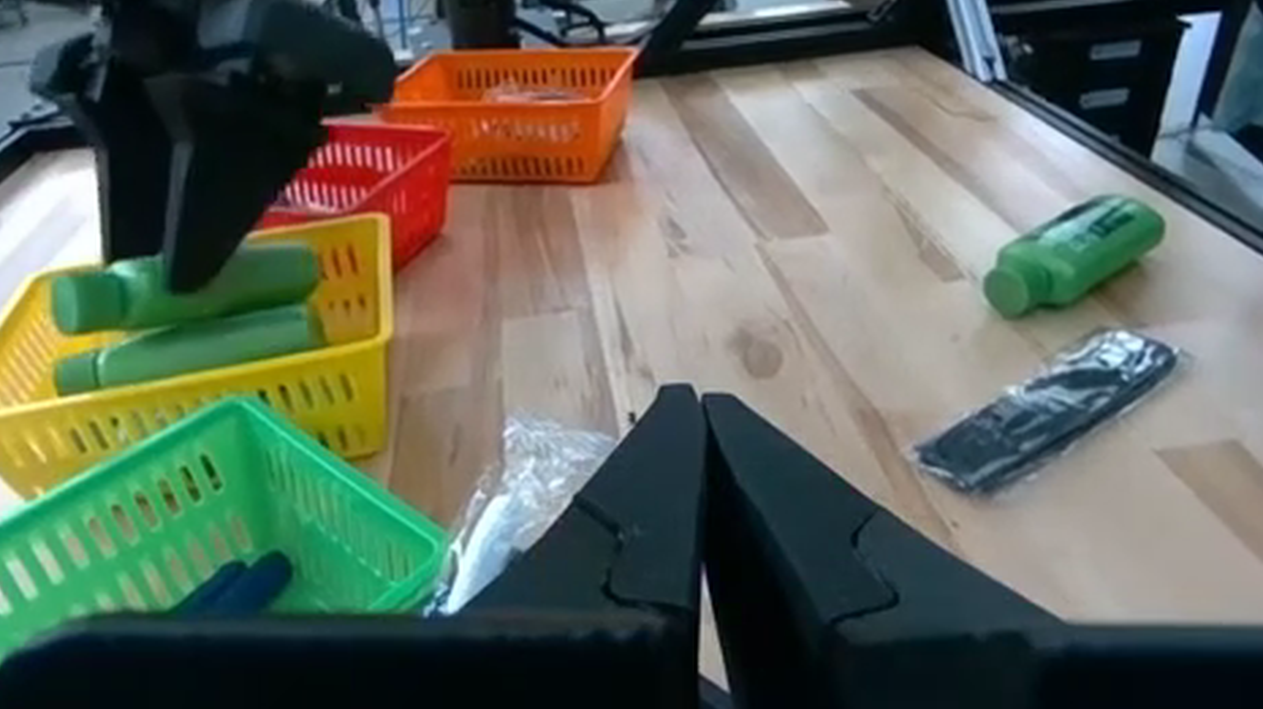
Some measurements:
Would a gripper entering from the left border of the photo reach the green basket at pixel [226, 490] sooner than one entering from the right border? -> yes
For someone standing in front of the camera and facing it, is the green basket at pixel [226, 490] to their right or left? -> right
Rotating the image by a full turn, which half holds the green bottle at pixel [1090, 243], left or right? -> right
